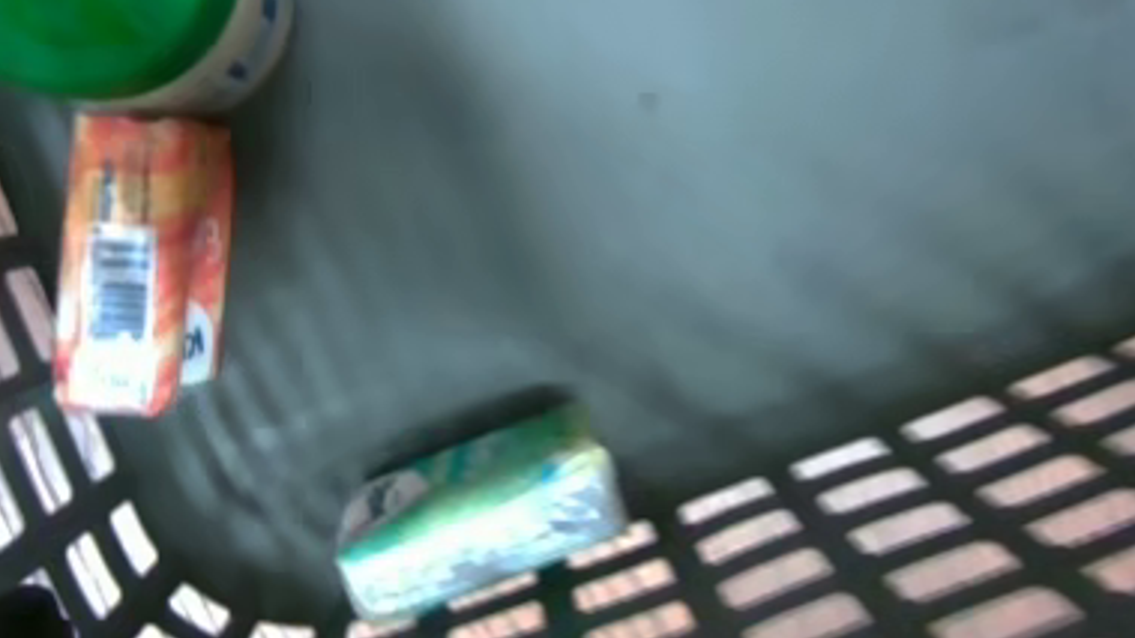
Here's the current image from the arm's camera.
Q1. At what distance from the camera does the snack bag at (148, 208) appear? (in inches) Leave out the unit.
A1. 9.2

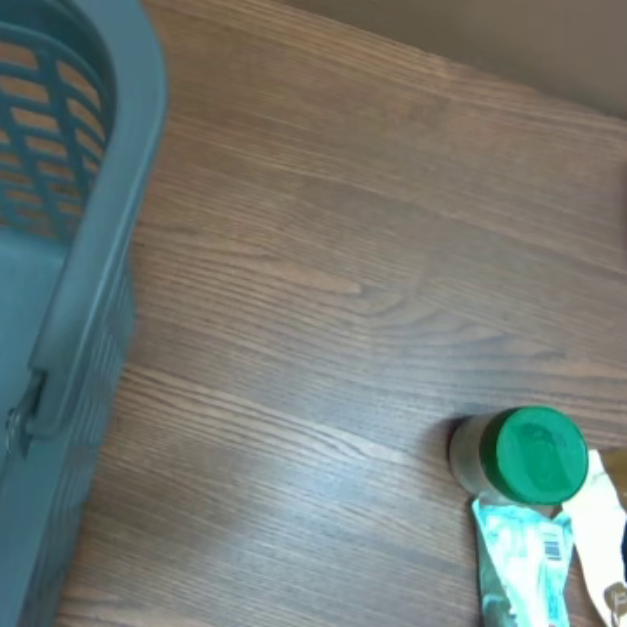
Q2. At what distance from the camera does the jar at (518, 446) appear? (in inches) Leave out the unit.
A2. 14.8

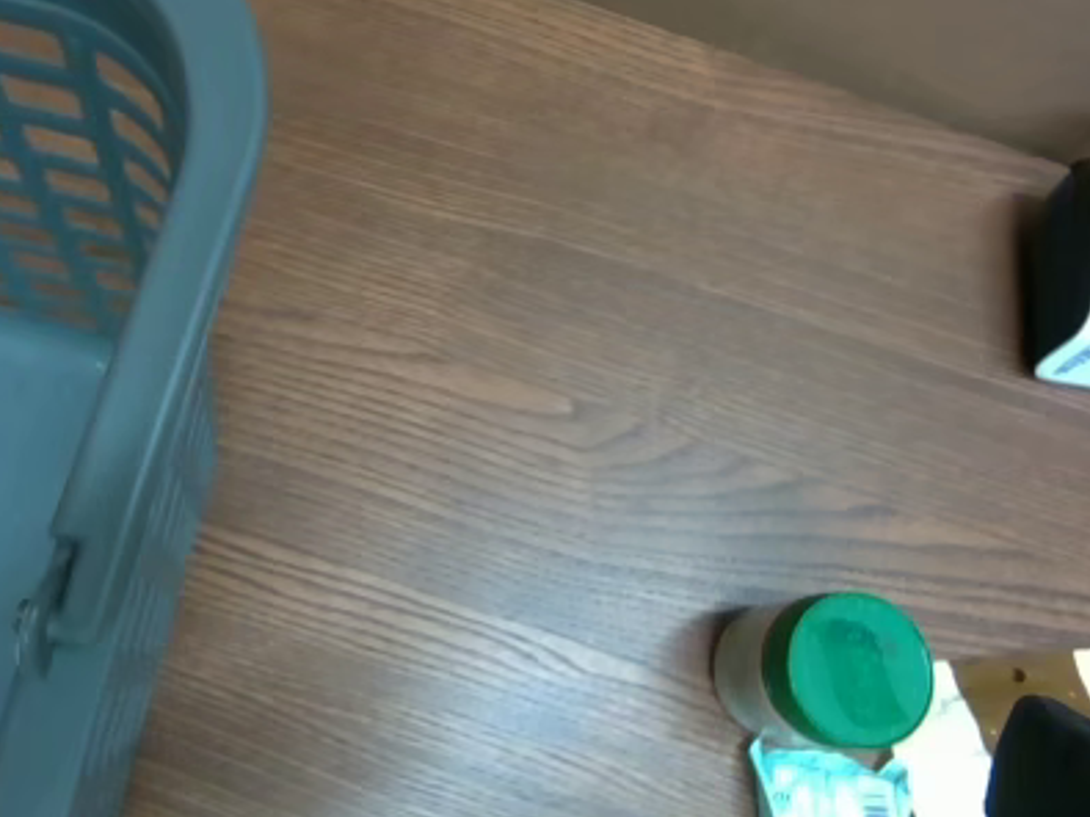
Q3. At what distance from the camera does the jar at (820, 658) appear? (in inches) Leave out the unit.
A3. 14.8

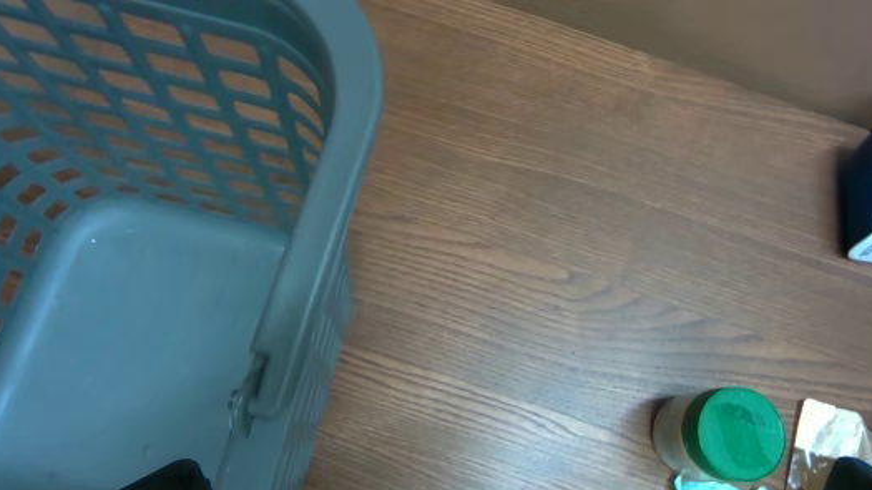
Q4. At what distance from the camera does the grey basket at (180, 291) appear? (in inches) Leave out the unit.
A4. 16.3

